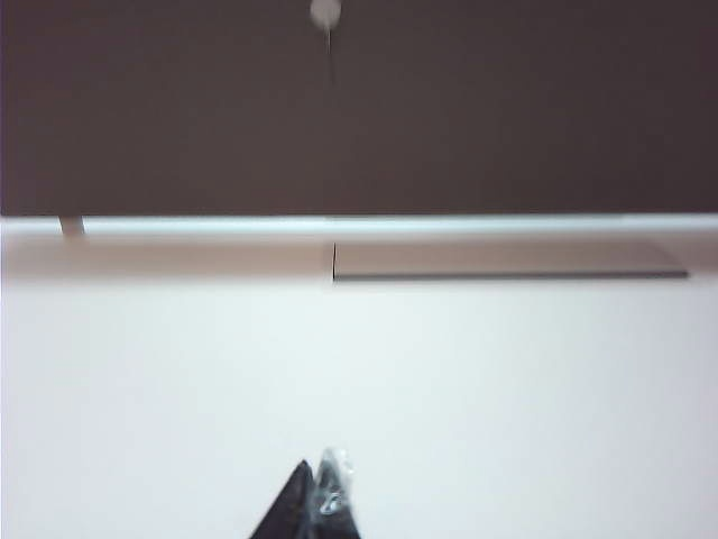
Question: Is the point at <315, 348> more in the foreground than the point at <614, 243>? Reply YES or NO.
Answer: YES.

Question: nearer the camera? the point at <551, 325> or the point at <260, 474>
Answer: The point at <260, 474>.

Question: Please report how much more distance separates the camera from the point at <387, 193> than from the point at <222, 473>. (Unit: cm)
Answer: 30 cm.

